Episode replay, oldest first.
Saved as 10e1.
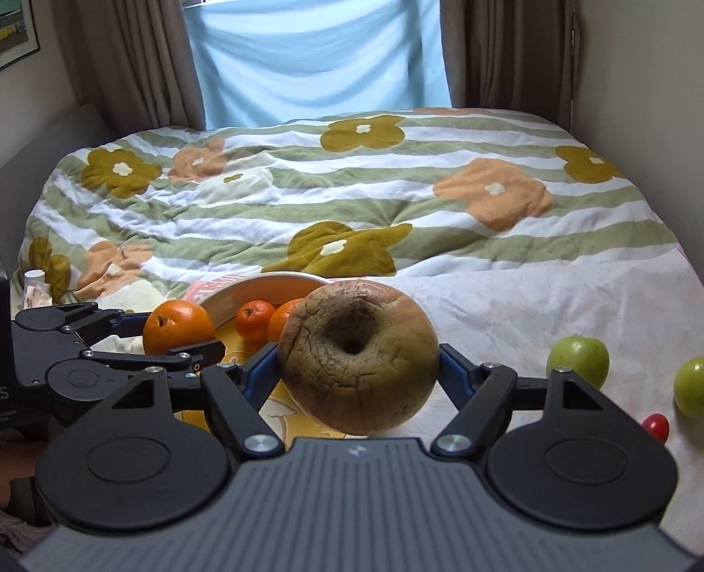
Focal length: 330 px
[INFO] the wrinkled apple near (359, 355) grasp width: 6.1 cm.
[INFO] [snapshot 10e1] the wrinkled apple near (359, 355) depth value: 11.3 cm.
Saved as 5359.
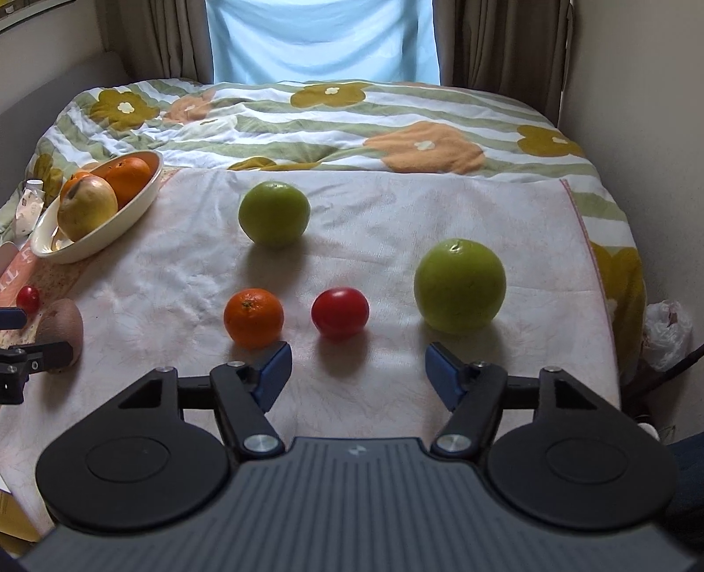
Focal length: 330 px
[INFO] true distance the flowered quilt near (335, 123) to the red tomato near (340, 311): 78.3 cm.
